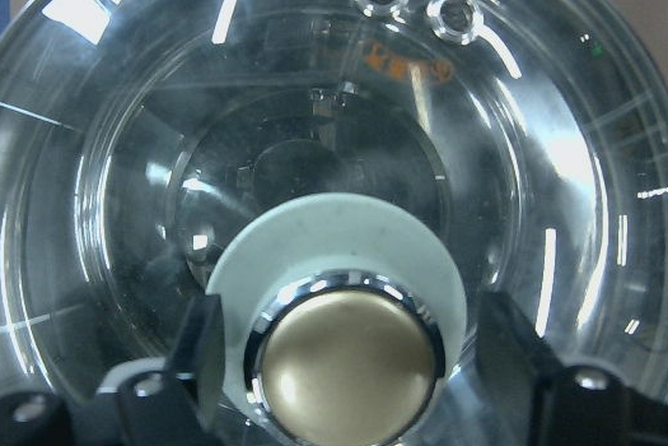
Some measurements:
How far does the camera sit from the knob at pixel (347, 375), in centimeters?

12.9 cm

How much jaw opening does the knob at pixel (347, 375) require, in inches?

1.4 in

